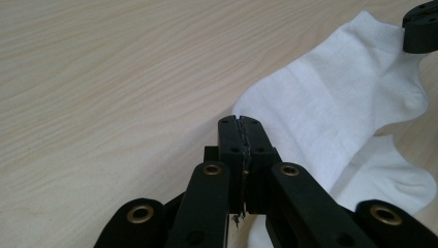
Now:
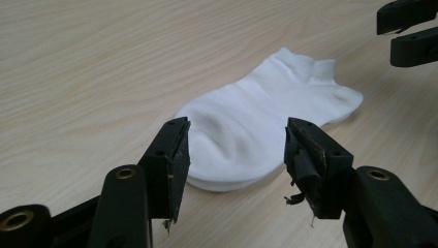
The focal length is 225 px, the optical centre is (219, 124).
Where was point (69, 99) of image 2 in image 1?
[96, 123]
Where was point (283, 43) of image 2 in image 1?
[297, 56]
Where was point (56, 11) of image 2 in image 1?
[78, 33]
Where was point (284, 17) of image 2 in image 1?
[297, 26]
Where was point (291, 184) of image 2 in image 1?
hidden
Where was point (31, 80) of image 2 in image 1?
[60, 105]
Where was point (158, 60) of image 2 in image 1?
[176, 79]
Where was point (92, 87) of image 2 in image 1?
[116, 110]
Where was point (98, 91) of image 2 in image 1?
[122, 114]
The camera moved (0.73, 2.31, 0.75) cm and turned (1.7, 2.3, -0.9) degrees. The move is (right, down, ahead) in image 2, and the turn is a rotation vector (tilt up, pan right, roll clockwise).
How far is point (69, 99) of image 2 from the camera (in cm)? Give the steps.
Match in image 1: (96, 123)
Lens distortion: small
Without the rotation = (96, 123) rotated by (-1.7, -2.3, 0.9) degrees = (84, 128)
Disparity in y = 128 - 99 = 29 px
Pixels from centre = 128 - 124 = 4 px
Depth = (focal length × move down - pixels from centre × move ahead) / disparity = (225 × 2.31 - 4 × 0.75) / 29 = (519.75 - 3) / 29 = 516.75 / 29 = 17.8 cm
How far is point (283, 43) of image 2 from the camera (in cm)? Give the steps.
Match in image 1: (297, 56)
Lens distortion: small
Without the rotation = (297, 56) rotated by (-1.7, -2.3, 0.9) degrees = (287, 65)
Disparity in y = 65 - 43 = 22 px
Pixels from centre = 65 - 124 = -59 px
Depth = (focal length × move down - pixels from centre × move ahead) / disparity = (225 × 2.31 - (-59) × 0.75) / 22 = (519.75 - (-44.25)) / 22 = 564 / 22 = 25.6 cm
